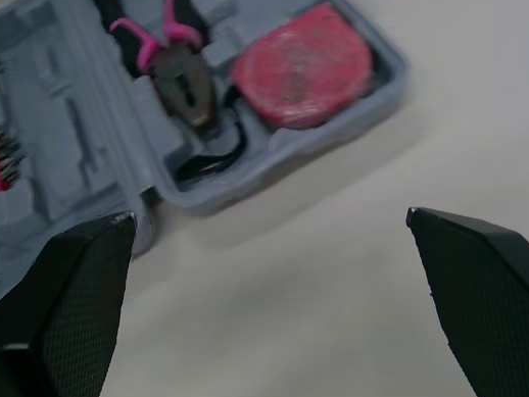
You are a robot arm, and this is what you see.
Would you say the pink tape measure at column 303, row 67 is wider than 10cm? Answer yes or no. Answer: no
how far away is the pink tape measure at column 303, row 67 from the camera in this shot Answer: 7.1in
